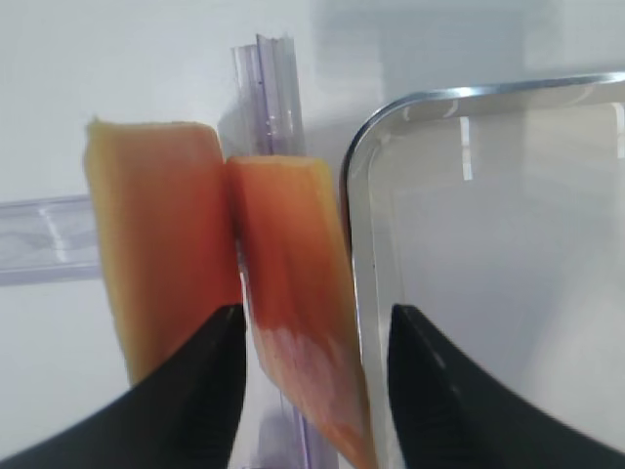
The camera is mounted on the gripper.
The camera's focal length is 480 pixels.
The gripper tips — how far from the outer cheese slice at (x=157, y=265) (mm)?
It measures 42 millimeters.
